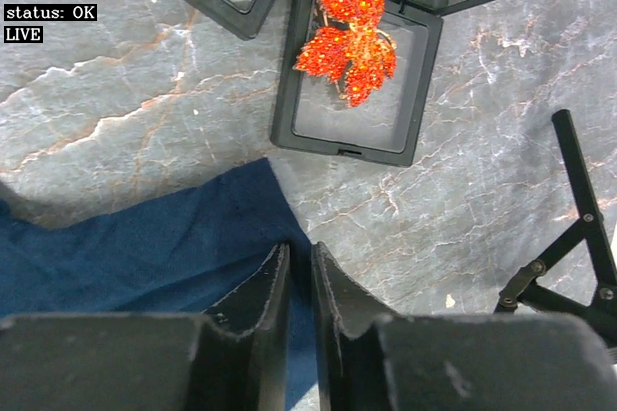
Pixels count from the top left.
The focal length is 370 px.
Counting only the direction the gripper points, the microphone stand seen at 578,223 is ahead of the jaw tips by 1.5 inches.
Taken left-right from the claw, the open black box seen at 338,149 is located 0.7 inches to the right.
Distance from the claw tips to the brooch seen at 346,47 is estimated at 3.2 inches.
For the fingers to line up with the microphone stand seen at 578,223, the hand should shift 6.0 inches to the right.
